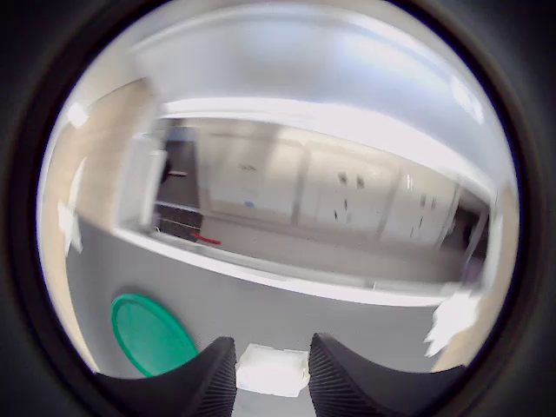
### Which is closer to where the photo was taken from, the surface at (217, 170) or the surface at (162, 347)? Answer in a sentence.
That's the surface at (162, 347).

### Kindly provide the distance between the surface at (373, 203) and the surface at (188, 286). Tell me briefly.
roughly 17.9 centimeters

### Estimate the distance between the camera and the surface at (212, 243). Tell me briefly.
28.4 centimeters from the camera.

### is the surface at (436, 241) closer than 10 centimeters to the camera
no

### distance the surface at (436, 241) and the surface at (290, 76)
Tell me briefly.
About 24.6 centimeters apart.

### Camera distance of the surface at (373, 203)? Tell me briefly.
Around 22.2 centimeters.

